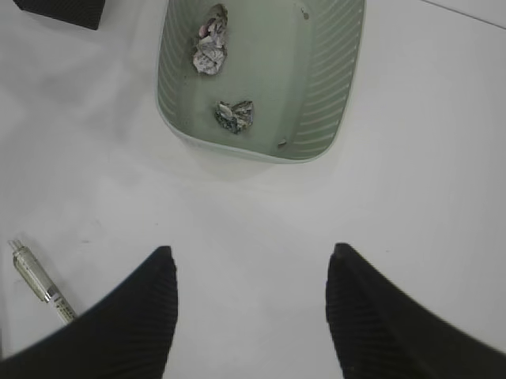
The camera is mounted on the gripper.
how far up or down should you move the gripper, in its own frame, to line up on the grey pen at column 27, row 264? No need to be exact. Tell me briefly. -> Shift 0.14 metres down.
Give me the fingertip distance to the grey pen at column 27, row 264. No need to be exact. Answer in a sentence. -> Right now, the grey pen at column 27, row 264 is 0.29 metres from the gripper tips.
